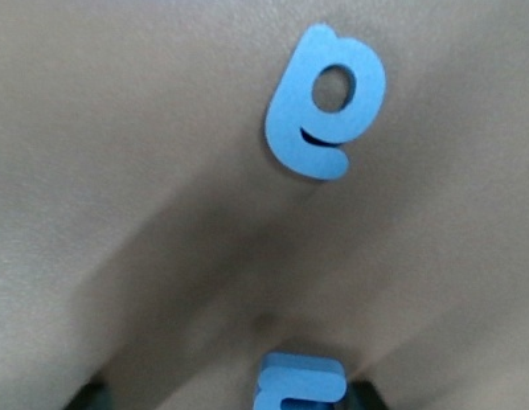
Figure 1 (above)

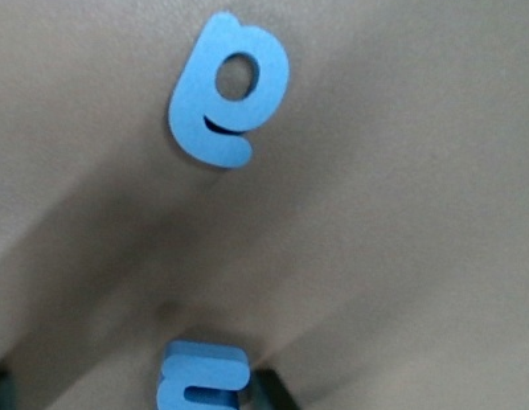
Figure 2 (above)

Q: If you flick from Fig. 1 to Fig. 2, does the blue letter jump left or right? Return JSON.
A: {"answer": "left"}
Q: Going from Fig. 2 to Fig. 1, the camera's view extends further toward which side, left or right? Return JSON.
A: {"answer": "left"}
